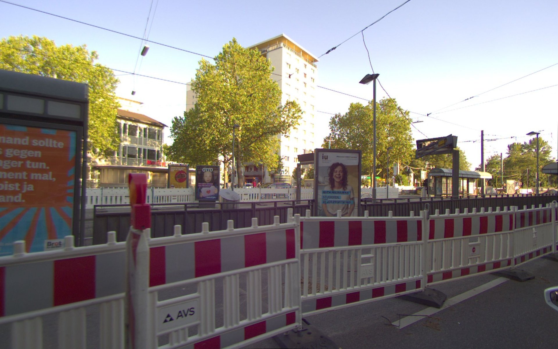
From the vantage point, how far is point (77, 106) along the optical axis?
432 cm

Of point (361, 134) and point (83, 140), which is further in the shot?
point (361, 134)

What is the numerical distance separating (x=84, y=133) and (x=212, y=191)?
11410 mm

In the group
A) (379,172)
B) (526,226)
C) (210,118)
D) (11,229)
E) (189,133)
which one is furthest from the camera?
(379,172)

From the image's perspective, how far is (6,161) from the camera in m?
3.85

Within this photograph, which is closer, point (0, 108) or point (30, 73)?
point (0, 108)

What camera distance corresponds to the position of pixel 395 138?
1994 inches

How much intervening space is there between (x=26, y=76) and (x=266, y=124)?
3373cm

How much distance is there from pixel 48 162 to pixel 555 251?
949cm

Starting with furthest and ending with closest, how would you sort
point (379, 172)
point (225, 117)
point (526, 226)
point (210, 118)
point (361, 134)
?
point (379, 172) → point (361, 134) → point (225, 117) → point (210, 118) → point (526, 226)

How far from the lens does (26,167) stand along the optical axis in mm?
3963

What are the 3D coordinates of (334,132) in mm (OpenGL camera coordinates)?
(11280, 9030, -60655)

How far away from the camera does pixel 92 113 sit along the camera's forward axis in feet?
106

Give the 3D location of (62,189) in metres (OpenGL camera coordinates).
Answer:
(-3.19, -0.18, -4.18)

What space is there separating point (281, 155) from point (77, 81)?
5928cm

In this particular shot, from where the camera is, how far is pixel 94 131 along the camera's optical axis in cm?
3572

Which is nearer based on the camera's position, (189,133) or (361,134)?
(189,133)

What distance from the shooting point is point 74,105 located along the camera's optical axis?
426cm

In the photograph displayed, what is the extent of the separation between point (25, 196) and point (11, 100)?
126cm

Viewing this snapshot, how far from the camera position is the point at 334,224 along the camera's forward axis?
7840 mm

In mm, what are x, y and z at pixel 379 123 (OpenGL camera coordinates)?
(17339, 9021, -50270)

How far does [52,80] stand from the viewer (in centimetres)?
445

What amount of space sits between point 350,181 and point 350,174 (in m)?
0.18
